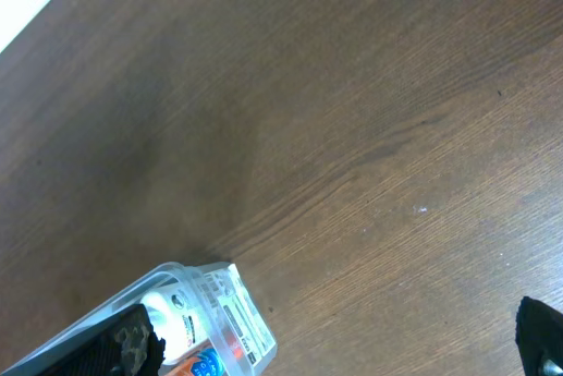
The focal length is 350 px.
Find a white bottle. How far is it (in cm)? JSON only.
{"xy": [179, 326], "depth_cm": 28.8}
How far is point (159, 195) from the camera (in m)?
0.41
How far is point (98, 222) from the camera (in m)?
0.43
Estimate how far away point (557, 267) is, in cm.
30.1
